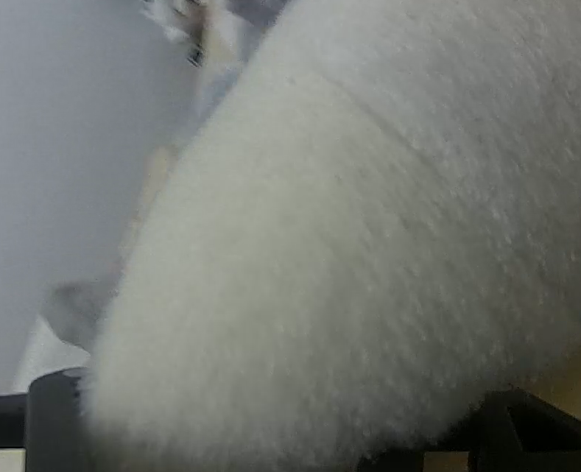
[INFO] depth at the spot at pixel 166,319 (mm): 76
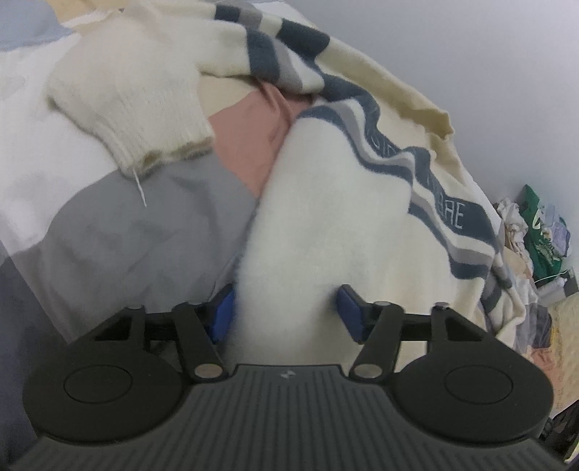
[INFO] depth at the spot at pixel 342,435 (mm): 40
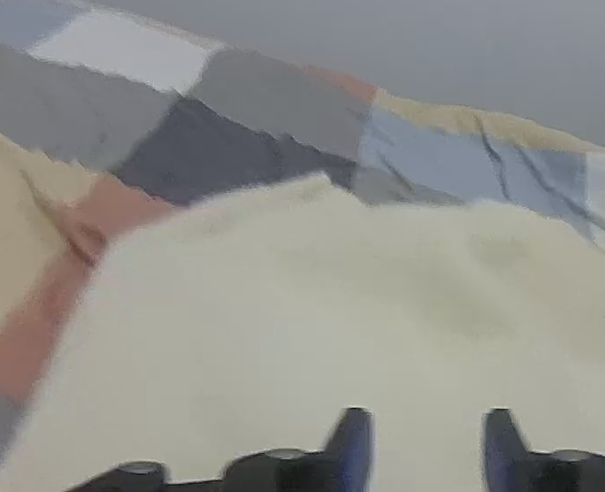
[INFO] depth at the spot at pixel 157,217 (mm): 430
